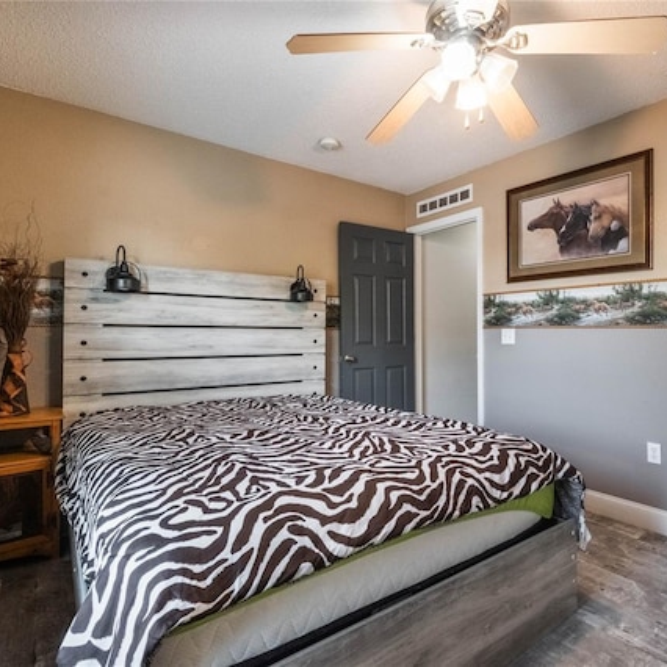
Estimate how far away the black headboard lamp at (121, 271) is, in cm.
259.6
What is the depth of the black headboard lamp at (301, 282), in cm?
336.5
